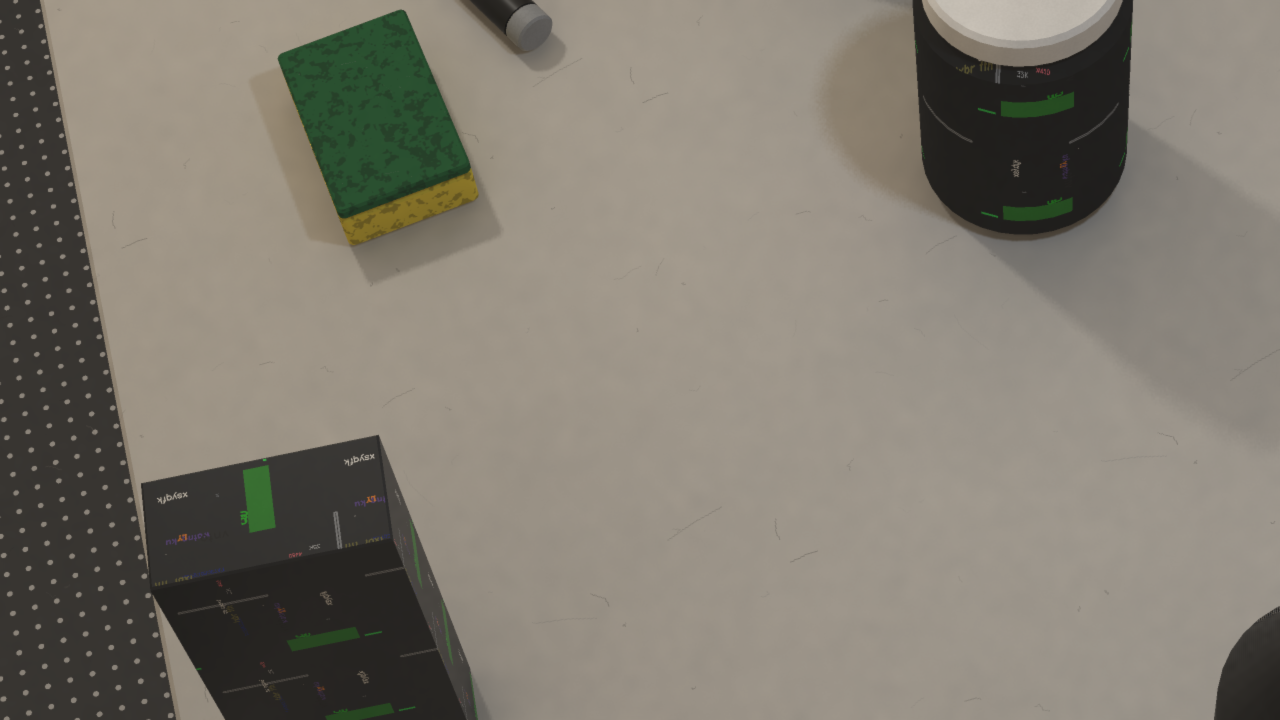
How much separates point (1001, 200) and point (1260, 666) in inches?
13.53

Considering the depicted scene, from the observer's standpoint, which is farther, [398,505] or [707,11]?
[707,11]

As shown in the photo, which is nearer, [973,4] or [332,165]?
[973,4]

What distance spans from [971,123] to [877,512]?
0.151 meters

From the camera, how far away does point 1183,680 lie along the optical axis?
1.081 m

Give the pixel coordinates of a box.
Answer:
(305,589)

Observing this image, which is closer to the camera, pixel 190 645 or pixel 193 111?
pixel 190 645

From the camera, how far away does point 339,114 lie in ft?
4.007

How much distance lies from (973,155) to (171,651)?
35.9cm

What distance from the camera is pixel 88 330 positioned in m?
2.084

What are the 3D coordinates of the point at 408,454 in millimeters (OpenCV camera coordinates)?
(-90, 37, 1167)

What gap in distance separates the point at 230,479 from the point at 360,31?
333 millimetres

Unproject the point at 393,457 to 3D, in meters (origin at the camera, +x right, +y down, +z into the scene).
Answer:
(-0.096, 0.038, 1.167)

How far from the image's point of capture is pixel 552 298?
1.196 meters

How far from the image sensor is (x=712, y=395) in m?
1.164

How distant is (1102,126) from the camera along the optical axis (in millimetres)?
1134

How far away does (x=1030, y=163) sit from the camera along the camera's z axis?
1.136 meters

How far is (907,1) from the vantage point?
4.103 ft
